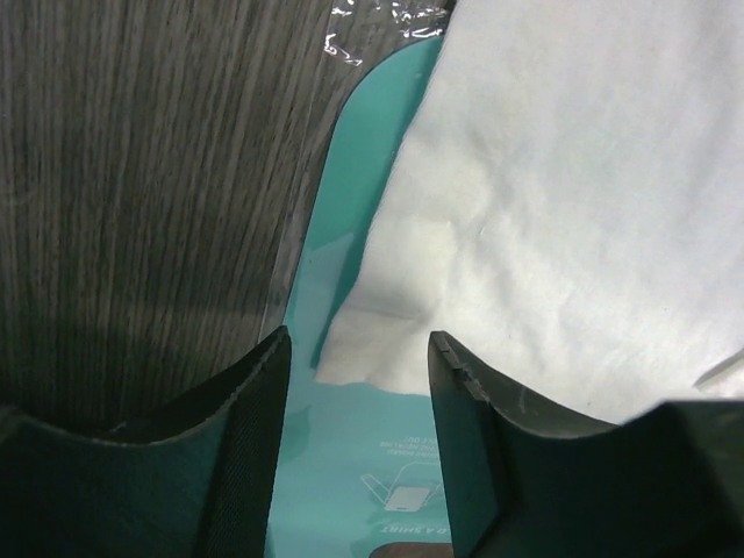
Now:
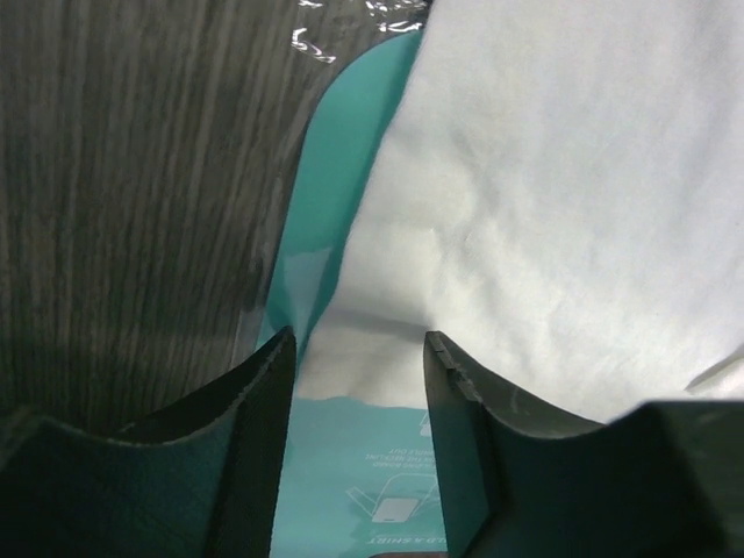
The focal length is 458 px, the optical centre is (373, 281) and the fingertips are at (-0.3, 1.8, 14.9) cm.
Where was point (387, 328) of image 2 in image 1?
[405, 317]
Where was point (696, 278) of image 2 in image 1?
[704, 274]
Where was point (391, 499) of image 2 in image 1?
[404, 487]
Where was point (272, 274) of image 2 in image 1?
[298, 262]
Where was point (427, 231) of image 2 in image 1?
[444, 224]
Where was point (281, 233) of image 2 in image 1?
[308, 223]
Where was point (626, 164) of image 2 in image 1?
[633, 162]
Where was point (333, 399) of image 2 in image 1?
[351, 384]
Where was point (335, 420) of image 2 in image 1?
[353, 405]
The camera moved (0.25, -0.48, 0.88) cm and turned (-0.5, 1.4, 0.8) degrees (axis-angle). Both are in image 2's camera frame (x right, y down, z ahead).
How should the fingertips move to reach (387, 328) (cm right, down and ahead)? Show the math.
Match in image 1: (405, 317)
Lens distortion: small
With the camera's turn undone = (405, 317) rotated by (0.5, -1.4, -0.8) degrees = (394, 313)
Parallax in y = 313 - 328 = -15 px
Pixels from centre = 313 - 281 = 32 px
Depth = (focal length · move down - pixels from centre · move ahead) / parallax = (458 · (-0.48) - 32 · 0.88) / (-15) = (-219.84 - 28.16) / (-15) = -248 / (-15) = 16.5 cm
Right of the camera = (x - centre x) · depth / focal length = (387 - 373) · 16.5 / 458 = 0.5 cm
Down from the camera = (y - centre y) · depth / focal length = (328 - 281) · 16.5 / 458 = 1.7 cm
From the fingertips = (right, down, depth) - fingertips = (0.5, 1.7, 16.5) - (-0.3, 1.8, 14.9) = (0.8, -0.1, 1.6) cm
If I closed now, would that point be between the fingertips? maybe
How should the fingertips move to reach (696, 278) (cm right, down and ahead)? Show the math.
Match in image 1: (704, 274)
Lens distortion: small
With the camera's turn undone = (704, 274) rotated by (0.5, -1.4, -0.8) degrees = (687, 266)
Parallax in y = 266 - 278 = -12 px
Pixels from centre = 266 - 281 = -15 px
Depth = (focal length · move down - pixels from centre · move ahead) / parallax = (458 · (-0.48) - (-15) · 0.88) / (-12) = (-219.84 - (-13.2)) / (-12) = -206.64 / (-12) = 17.2 cm
Right of the camera ≈ 12.3 cm
Down from the camera ≈ -0.1 cm
From the fingertips = (right, down, depth) - fingertips = (12.3, -0.1, 17.2) - (-0.3, 1.8, 14.9) = (12.6, -1.9, 2.3) cm
If I closed now, would that point be between the fingertips? no
